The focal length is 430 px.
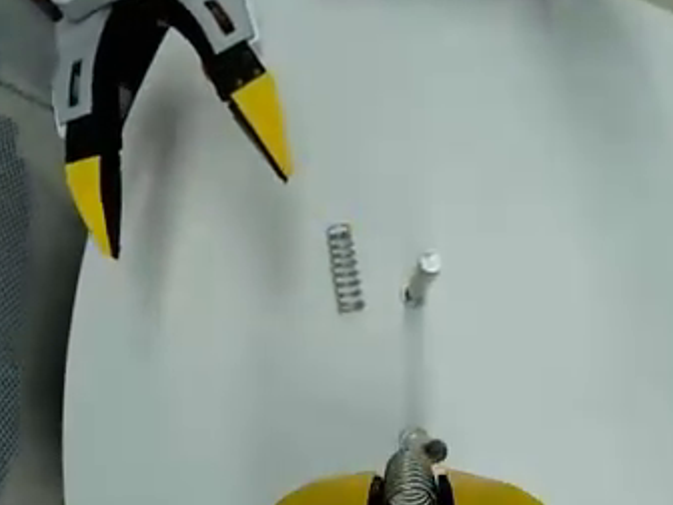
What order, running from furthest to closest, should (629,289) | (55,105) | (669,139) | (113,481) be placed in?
(669,139) → (629,289) → (113,481) → (55,105)

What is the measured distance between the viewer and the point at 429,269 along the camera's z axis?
0.194 metres

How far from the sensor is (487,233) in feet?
0.867

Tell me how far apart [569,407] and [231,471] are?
0.674ft

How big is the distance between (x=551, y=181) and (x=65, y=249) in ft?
1.236

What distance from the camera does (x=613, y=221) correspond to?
269 millimetres

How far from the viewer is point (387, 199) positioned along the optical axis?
0.274 metres

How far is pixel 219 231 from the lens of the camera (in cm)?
26.7

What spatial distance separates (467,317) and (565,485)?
12.4cm

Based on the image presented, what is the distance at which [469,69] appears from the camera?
32.3cm

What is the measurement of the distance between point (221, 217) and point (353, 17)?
0.224 m

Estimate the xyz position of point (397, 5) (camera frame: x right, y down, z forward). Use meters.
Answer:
(0.050, -0.239, 0.357)

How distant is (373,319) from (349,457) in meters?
0.080

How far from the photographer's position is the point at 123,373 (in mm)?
233

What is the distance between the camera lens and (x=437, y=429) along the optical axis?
21.8 cm

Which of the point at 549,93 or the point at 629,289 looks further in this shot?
the point at 549,93

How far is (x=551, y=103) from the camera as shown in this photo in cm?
31.1

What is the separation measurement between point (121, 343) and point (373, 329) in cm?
15.9

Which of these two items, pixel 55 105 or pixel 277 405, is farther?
pixel 277 405

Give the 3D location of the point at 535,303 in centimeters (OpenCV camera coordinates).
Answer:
(12.5, 3.1, 24.6)

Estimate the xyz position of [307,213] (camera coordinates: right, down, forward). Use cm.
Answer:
(-1.9, -2.5, 27.1)

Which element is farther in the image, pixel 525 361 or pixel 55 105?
pixel 525 361

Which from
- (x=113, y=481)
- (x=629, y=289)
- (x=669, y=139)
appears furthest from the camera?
(x=669, y=139)
